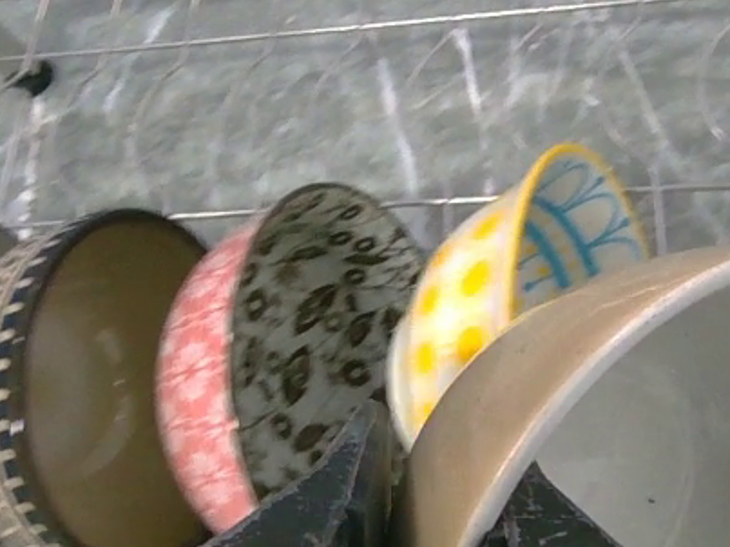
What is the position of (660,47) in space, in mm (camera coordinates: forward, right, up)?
(345, 134, 102)

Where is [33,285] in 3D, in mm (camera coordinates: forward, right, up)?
(215, -84, -4)

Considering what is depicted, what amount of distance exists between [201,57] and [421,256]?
0.204 meters

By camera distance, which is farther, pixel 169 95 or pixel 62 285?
pixel 169 95

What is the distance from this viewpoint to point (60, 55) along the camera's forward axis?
1.452 feet

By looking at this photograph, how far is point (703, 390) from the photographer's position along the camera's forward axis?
0.156 metres

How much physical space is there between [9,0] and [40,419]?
0.937 ft

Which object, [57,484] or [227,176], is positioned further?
[227,176]

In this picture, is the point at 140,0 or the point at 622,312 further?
the point at 140,0

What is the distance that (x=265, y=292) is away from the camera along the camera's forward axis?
26.4 centimetres

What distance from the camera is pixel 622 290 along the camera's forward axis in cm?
10.5

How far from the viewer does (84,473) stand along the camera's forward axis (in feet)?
0.719

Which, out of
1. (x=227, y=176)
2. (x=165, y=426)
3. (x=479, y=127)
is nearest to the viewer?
(x=165, y=426)

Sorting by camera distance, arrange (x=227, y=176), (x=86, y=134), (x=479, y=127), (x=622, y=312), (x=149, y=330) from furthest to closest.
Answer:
(x=86, y=134)
(x=227, y=176)
(x=479, y=127)
(x=149, y=330)
(x=622, y=312)

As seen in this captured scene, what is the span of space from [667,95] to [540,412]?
0.287 m

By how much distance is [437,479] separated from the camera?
103mm

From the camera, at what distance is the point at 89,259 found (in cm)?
23.2

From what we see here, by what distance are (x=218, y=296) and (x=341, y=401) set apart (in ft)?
0.327

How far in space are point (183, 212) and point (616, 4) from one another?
22.4cm

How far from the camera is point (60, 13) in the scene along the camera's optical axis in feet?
1.500

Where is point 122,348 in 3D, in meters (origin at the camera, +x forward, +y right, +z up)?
(0.239, -0.069, -0.022)

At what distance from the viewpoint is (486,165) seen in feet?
1.143

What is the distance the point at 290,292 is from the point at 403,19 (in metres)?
0.183
